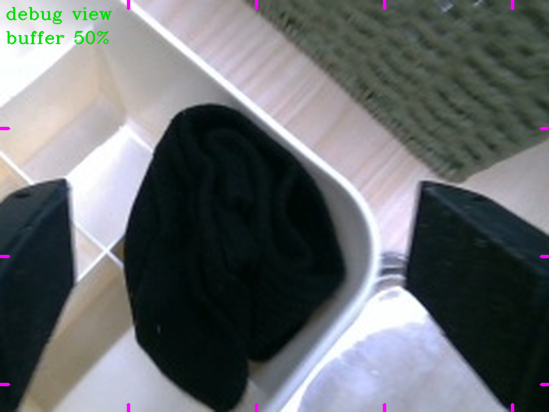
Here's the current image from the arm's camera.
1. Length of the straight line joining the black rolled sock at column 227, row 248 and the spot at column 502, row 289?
The straight-line distance between the black rolled sock at column 227, row 248 and the spot at column 502, row 289 is 7.2 centimetres.
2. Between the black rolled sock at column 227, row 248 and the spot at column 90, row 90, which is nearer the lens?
Of the spot at column 90, row 90 and the black rolled sock at column 227, row 248, the one in front from the camera's view is the black rolled sock at column 227, row 248.
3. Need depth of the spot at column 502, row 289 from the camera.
The distance between the camera and the spot at column 502, row 289 comes out to 8.3 centimetres.
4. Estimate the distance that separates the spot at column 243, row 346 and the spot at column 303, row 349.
The distance of the spot at column 243, row 346 from the spot at column 303, row 349 is about 1.7 centimetres.
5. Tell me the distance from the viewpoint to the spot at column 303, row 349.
Along the camera's viewing axis, the spot at column 303, row 349 is 14.1 centimetres out.
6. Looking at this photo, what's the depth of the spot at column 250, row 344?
In camera coordinates, the spot at column 250, row 344 has a depth of 14.1 centimetres.
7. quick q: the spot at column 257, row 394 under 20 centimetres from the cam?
Yes
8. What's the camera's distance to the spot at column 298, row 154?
Relative to the camera, the spot at column 298, row 154 sits at a depth of 15.2 centimetres.
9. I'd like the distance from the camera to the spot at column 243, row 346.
Looking through the camera, the spot at column 243, row 346 is about 13.8 centimetres away.
